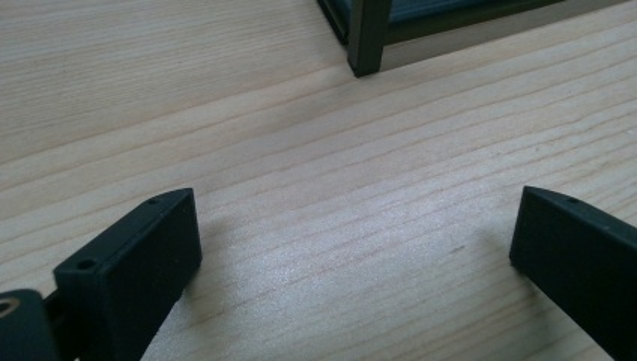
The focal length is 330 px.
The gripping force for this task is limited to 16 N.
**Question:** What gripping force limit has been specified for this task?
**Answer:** 16 N

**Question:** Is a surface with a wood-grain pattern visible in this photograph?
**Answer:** Yes, a surface with a wood-grain pattern is visible.

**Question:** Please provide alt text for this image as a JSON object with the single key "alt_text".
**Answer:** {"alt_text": "Two dark gripper fingers above a pale wood-grain surface, with part of a black-framed object at the top edge."}

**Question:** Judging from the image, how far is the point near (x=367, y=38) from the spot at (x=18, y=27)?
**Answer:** around 125 mm

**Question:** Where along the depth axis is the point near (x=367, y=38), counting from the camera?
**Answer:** around 91 mm

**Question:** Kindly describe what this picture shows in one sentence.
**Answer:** The picture shows a light wood-grain surface with a dark gripper finger at each side and the corner of a black-framed object at the top.

